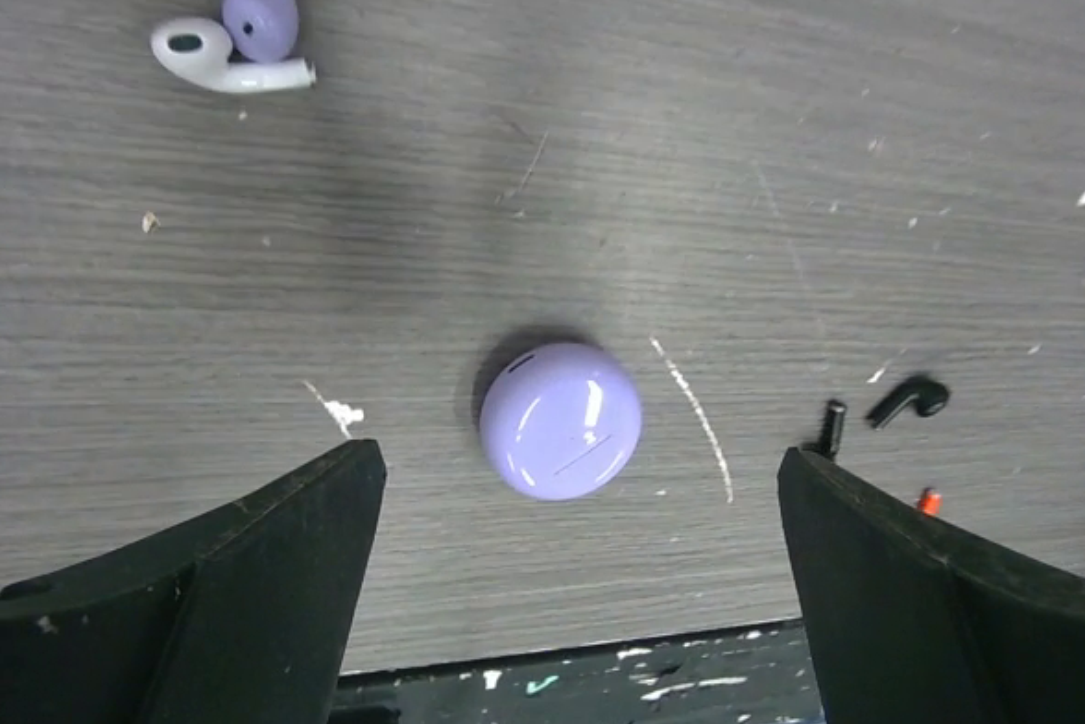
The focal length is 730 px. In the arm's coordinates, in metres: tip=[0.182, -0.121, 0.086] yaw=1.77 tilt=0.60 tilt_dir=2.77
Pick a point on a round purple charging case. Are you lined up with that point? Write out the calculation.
Round purple charging case: at (560, 420)
Going straight down, the gripper lands at: (493, 342)
Offset right in the picture ≈ 0.015 m
Offset up in the picture ≈ -0.018 m
Picture right, in the arm's axes = (cos(yaw), sin(yaw)) = (cos(1.77), sin(1.77)) = (-0.198, 0.980)
Picture up, in the arm's axes = (-sin(yaw), cos(yaw)) = (-0.980, -0.198)
Move = offset right * picture right + offset up * picture up = 0.015 * (-0.198, 0.980) + (-0.018) * (-0.980, -0.198) = (0.015, 0.018) m
New position = tip + move = (0.182, -0.121) + (0.015, 0.018) = (0.197, -0.103) m
Length of the move = sqrt(0.015^2 + 0.018^2) = 0.023 m
Lined up (within 0.02 m)? 0.023 >= 0.02, so no
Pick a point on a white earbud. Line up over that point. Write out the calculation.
White earbud: at (213, 60)
Going straight down, the gripper lands at: (493, 342)
Offset right in the picture ≈ -0.062 m
Offset up in the picture ≈ 0.076 m
Picture right, in the arm's axes = (cos(yaw), sin(yaw)) = (cos(1.77), sin(1.77)) = (-0.198, 0.980)
Picture up, in the arm's axes = (-sin(yaw), cos(yaw)) = (-0.980, -0.198)
Move = offset right * picture right + offset up * picture up = -0.062 * (-0.198, 0.980) + 0.076 * (-0.980, -0.198) = (-0.062, -0.076) m
New position = tip + move = (0.182, -0.121) + (-0.062, -0.076) = (0.120, -0.197) m
Length of the move = sqrt((-0.062)^2 + (-0.076)^2) = 0.098 m
Lined up already (within 0.02 m)? 0.098 >= 0.02, so no
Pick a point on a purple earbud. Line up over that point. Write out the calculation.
Purple earbud: at (257, 12)
Going straight down, the gripper lands at: (493, 342)
Offset right in the picture ≈ -0.051 m
Offset up in the picture ≈ 0.086 m
Picture right, in the arm's axes = (cos(yaw), sin(yaw)) = (cos(1.77), sin(1.77)) = (-0.198, 0.980)
Picture up, in the arm's axes = (-sin(yaw), cos(yaw)) = (-0.980, -0.198)
Move = offset right * picture right + offset up * picture up = -0.051 * (-0.198, 0.980) + 0.086 * (-0.980, -0.198) = (-0.074, -0.067) m
New position = tip + move = (0.182, -0.121) + (-0.074, -0.067) = (0.108, -0.188) m
Length of the move = sqrt((-0.074)^2 + (-0.067)^2) = 0.100 m
Lined up already (within 0.02 m)? 0.100 >= 0.02, so no
